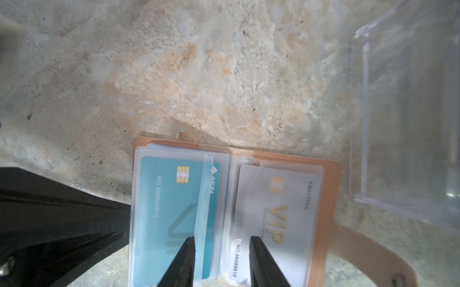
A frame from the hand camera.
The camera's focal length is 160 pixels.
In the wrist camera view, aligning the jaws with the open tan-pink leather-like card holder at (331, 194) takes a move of 3.1 inches to the right and 0.4 inches up.
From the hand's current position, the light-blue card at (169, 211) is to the left.
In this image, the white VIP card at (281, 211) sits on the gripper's right.
